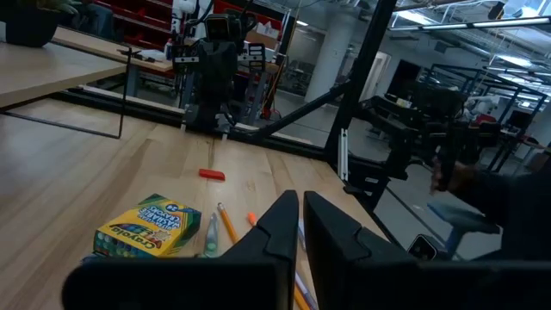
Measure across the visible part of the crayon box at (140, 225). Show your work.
True span ≈ 11.6 cm
Edge pixels: (101, 225), (200, 225)
Span in pixels = 200 − 101 = 99 px
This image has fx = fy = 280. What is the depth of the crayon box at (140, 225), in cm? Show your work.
Distance from the camera = focal length × true span / span in pixels = 280 × 11.6 / 99 = 32.8 cm
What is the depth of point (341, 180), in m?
0.714
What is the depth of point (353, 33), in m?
4.666
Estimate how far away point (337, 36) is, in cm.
466.9
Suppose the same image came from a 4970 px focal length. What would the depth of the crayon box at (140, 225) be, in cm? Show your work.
Distance from the camera = focal length × true span / span in pixels = 4970 × 11.6 / 99 = 582.3 cm
